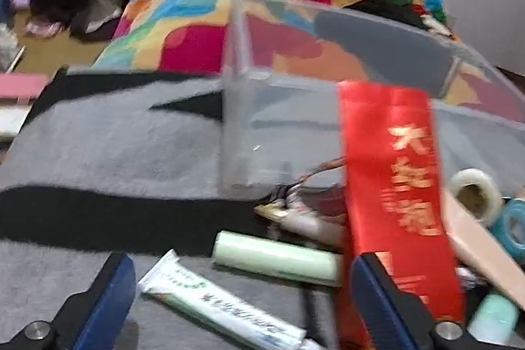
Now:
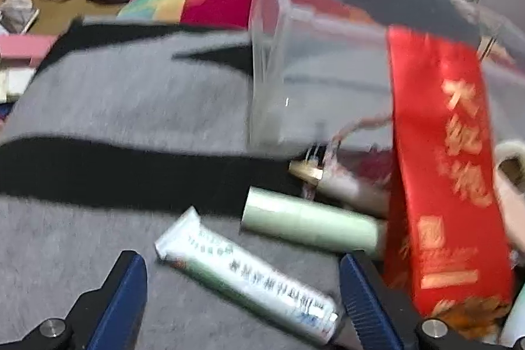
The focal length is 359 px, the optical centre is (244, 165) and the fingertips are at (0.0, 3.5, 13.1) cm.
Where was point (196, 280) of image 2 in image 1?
[175, 310]
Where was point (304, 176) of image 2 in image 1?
[269, 216]
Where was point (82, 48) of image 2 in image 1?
[68, 98]
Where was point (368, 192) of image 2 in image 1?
[327, 229]
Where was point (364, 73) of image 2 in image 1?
[328, 115]
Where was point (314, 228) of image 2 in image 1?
[277, 263]
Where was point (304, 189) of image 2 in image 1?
[269, 227]
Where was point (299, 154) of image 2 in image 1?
[266, 196]
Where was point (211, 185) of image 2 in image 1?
[187, 228]
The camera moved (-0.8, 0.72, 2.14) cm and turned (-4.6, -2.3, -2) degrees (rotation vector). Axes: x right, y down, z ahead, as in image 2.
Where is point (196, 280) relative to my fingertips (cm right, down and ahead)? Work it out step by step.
Same point in image 1: (175, 310)
Lens distortion: too large to triangulate
Depth ≈ 12.9 cm
Right of the camera ≈ -1.8 cm
Down from the camera ≈ 4.3 cm
From the fingertips = (right, down, depth) − fingertips = (-1.8, 4.3, 12.9) − (0.0, 3.5, 13.1) = (-1.8, 0.8, -0.2) cm
Between the fingers? yes
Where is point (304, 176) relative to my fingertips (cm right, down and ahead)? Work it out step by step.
Same point in image 1: (269, 216)
Lens distortion: small
Without the rotation = (269, 216) rotated by (4.6, 2.3, 2) degrees = (282, 188)
Disparity in x = 282 − 304 = -22 px
Pixels from centre = 282 − 244 = 38 px
Depth = (focal length × move right − pixels from centre × move ahead) ÷ disparity = (359 × (-0.8) − 38 × 2.14) ÷ (-22) = (-287.2 − 81.32) ÷ (-22) = -368.52 ÷ (-22) = 16.8 cm
Right of the camera = (x − centre x) × depth ÷ focal length = (304 − 244) × 16.8 ÷ 359 = 2.8 cm
Down from the camera = (y − centre y) × depth ÷ focal length = (176 − 165) × 16.8 ÷ 359 = 0.5 cm
From the fingertips = (right, down, depth) − fingertips = (2.8, 0.5, 16.8) − (0.0, 3.5, 13.1) = (2.8, -3.0, 3.7) cm
Between the fingers? no
